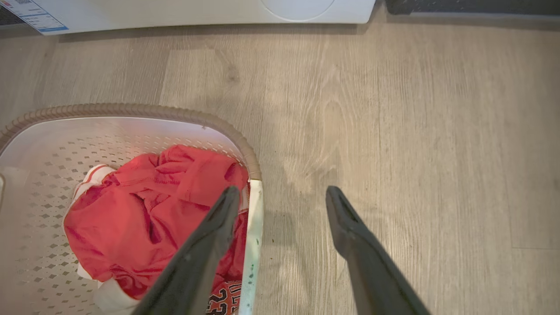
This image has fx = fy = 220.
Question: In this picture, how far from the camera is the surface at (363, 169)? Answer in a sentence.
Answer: I'd estimate 321mm.

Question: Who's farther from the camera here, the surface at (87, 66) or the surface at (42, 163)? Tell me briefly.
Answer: The surface at (87, 66), I'd say.

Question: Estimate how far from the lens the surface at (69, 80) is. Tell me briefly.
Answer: 413mm or so.

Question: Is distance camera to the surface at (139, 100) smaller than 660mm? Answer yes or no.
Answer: yes

